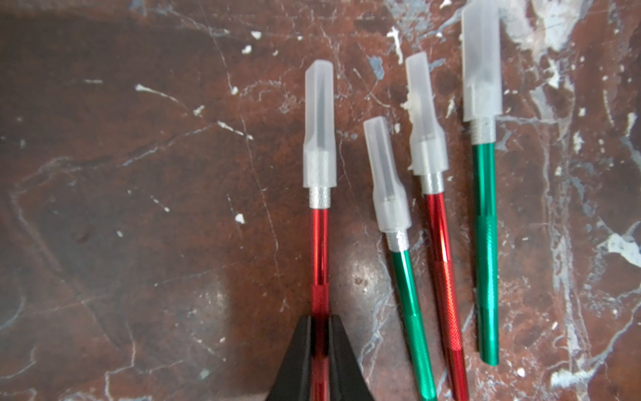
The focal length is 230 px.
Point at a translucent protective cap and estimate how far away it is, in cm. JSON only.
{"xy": [390, 196], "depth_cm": 8.3}
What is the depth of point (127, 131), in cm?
8.1
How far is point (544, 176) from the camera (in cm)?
10.3
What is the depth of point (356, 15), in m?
0.09
